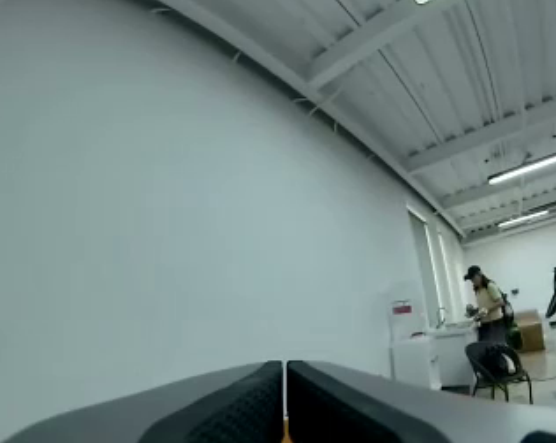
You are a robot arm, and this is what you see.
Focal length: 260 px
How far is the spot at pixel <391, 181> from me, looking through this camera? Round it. 3.1m
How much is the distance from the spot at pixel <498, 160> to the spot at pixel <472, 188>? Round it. 0.9m
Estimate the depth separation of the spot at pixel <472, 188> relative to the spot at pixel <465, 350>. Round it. 2.1m
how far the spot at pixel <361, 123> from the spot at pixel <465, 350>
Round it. 2.2m
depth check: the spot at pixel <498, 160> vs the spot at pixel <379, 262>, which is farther the spot at pixel <498, 160>
